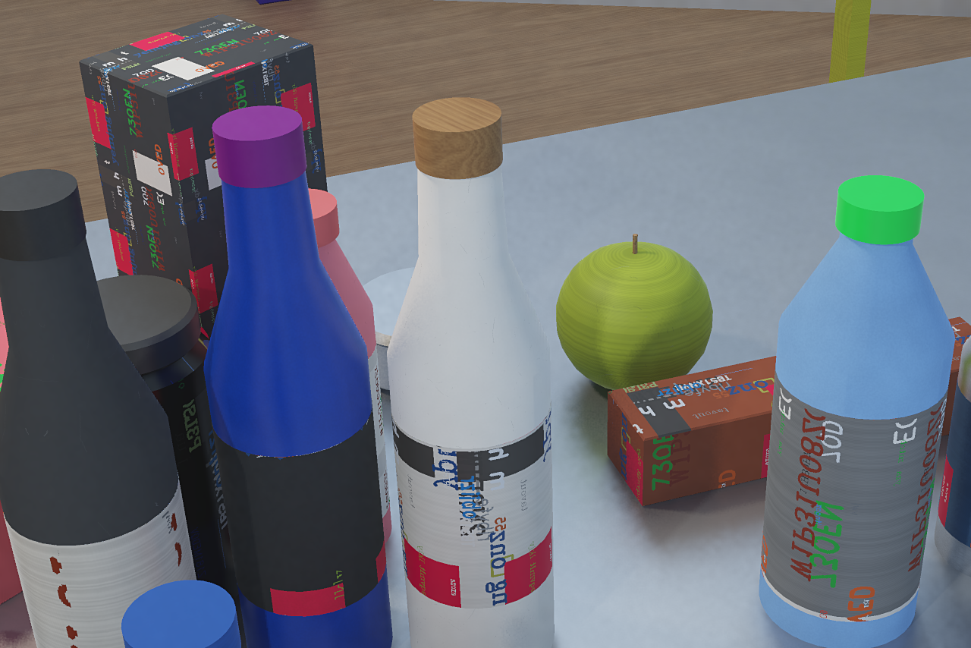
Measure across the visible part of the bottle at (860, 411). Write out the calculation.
Actual span ≈ 6.3 cm
Edges: (773, 400), (942, 423)
Span in the image = √((942 - 773)² + (423 - 400)²) = 171 px
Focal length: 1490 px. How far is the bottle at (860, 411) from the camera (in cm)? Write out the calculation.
Distance = focal length · actual span / span in the image = 1490 · 6.3 / 171 = 54.9 cm
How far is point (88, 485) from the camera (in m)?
0.483
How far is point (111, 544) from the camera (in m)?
0.497
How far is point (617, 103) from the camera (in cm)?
305.1
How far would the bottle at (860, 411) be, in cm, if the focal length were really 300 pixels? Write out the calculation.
Distance = focal length · actual span / span in the image = 300 · 6.3 / 171 = 11.1 cm
